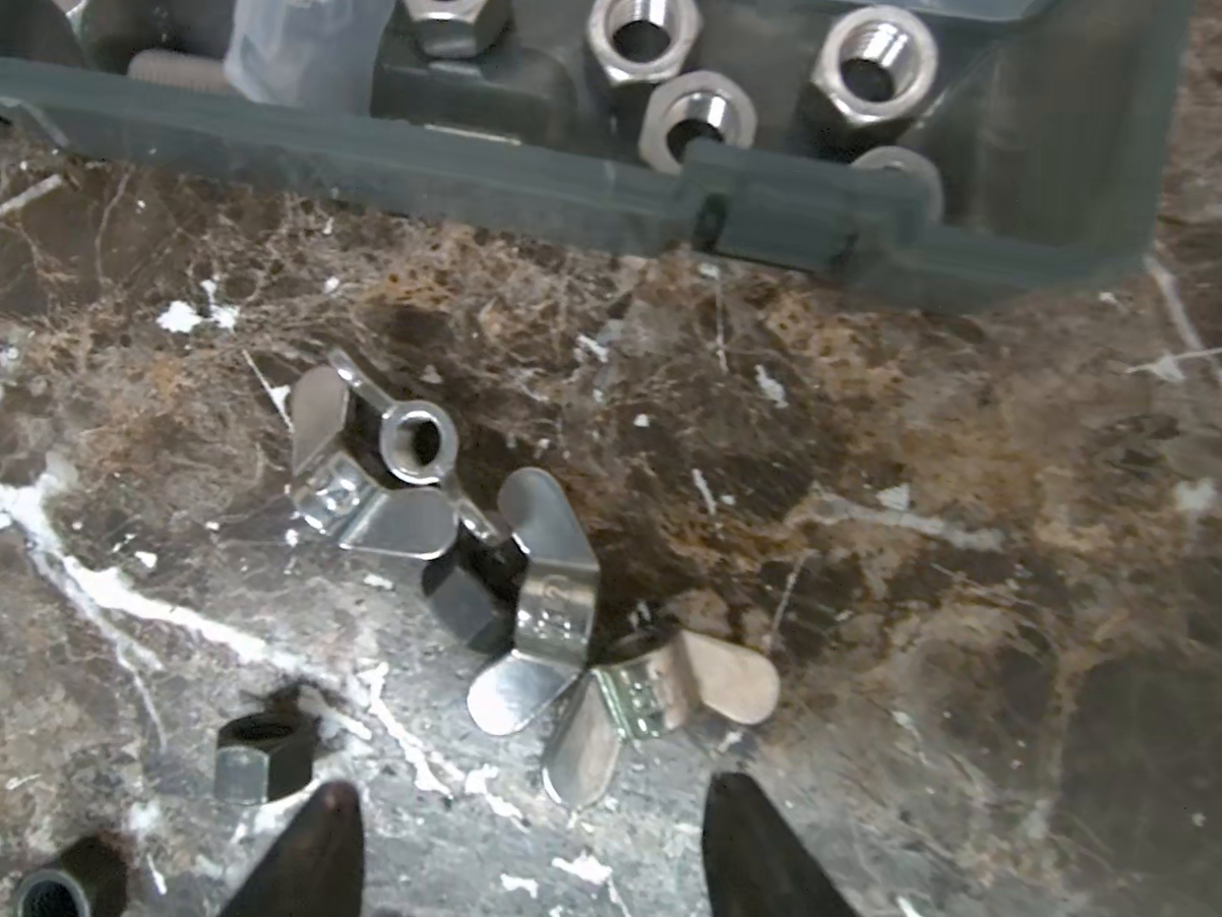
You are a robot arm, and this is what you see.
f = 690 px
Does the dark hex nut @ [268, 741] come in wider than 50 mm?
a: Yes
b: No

b

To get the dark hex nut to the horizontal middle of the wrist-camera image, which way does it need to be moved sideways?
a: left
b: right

b

